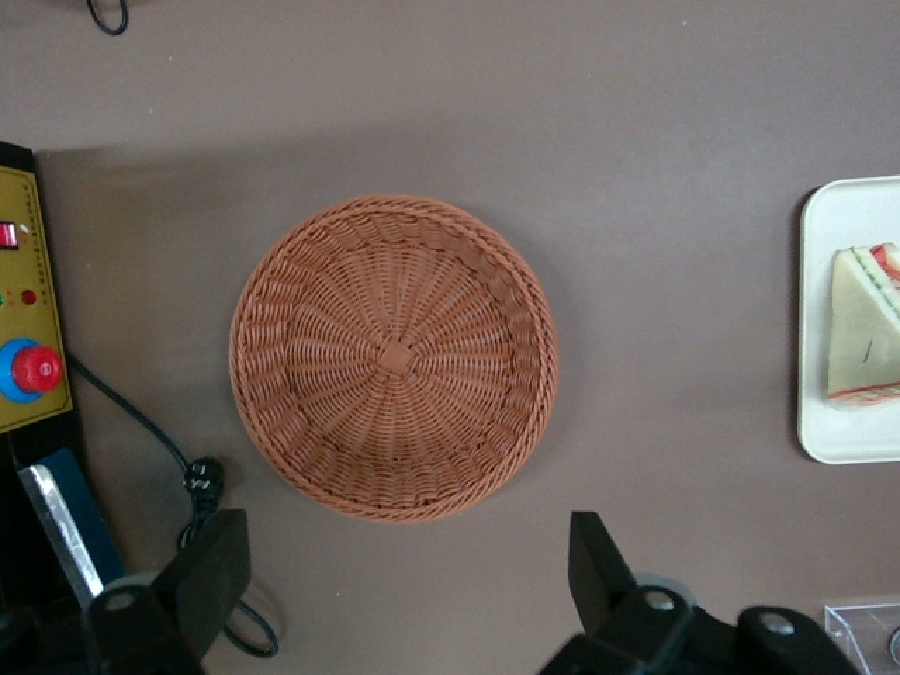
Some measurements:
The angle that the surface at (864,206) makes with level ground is 1 deg.
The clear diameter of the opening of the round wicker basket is 27.2 cm.
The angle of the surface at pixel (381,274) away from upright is 89 deg.
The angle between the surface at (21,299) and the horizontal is 85 deg.
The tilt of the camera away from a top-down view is 7 deg.
